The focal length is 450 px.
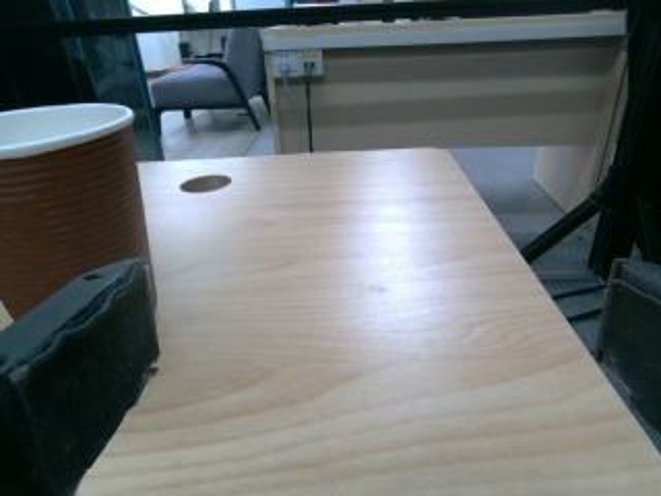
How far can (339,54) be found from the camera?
1511 millimetres

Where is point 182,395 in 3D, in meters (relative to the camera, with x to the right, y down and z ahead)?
(-0.065, 0.065, 0.199)

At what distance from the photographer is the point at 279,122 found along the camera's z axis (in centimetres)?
163.0

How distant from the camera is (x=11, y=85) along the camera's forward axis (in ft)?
4.568

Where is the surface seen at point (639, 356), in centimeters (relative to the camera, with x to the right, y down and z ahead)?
(5.5, 1.9, 7.8)

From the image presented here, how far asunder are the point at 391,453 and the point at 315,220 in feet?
0.703

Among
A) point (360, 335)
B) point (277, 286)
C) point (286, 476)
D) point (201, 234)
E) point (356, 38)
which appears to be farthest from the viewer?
point (356, 38)

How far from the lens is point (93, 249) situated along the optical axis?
0.195m

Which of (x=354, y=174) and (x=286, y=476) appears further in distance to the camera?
(x=354, y=174)

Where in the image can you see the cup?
(34,203)

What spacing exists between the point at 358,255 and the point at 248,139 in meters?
3.059

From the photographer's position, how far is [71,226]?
18.4cm

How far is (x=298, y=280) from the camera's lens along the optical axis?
0.278 m

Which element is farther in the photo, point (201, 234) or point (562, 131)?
point (562, 131)

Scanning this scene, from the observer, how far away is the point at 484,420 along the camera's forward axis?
17.7 centimetres

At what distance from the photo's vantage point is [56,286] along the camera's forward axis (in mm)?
194

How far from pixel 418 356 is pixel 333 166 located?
0.294 m

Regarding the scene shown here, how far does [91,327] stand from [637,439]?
7.41 inches
